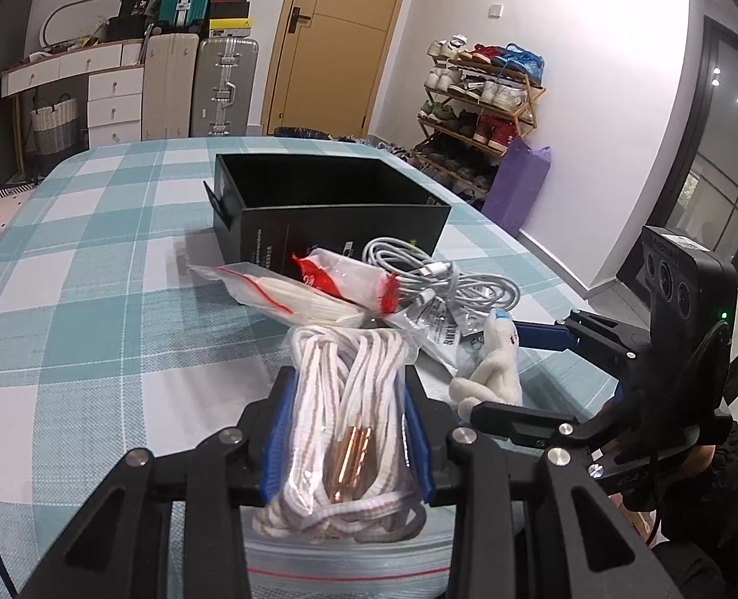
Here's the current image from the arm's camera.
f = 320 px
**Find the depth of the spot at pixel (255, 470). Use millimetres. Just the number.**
70

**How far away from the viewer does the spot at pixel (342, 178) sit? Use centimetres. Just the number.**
31.7

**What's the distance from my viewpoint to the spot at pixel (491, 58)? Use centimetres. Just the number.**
116.6

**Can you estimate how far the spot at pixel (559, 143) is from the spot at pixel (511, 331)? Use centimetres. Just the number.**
156.7

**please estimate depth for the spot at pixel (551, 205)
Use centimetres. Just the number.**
139.1

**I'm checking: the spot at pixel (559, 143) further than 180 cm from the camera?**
No

